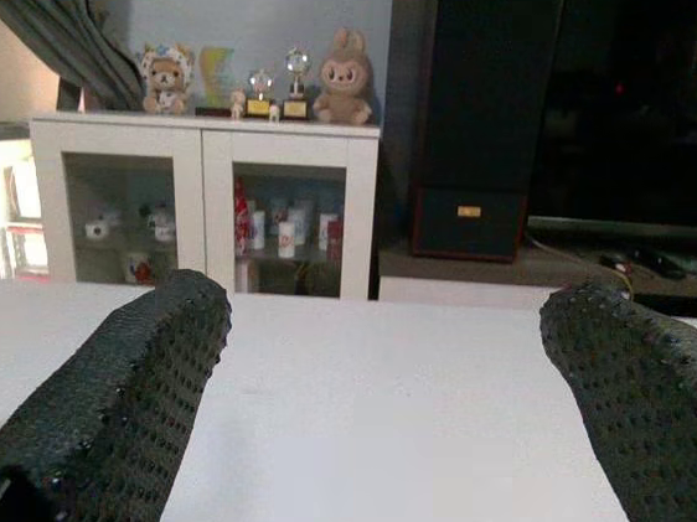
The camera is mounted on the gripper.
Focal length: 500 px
(1) Find the distance between the surface at (253,205) and the camera. Answer in cm.
Solution: 110 centimetres, roughly.
(2) What's the camera's distance to the surface at (133,82)? Answer in cm.
Solution: Looks like 125 centimetres.
(3) Give me the depth of the surface at (650,427). Answer in cm.
Solution: 8 centimetres, roughly.
(4) Give the 3D distance separating the surface at (253,205) and the surface at (650,427). Answer in cm.
Solution: Straight line: 106 centimetres.
(5) Determine the distance from the surface at (171,296) to the surface at (356,42). Answer in cm.
Solution: ~122 centimetres
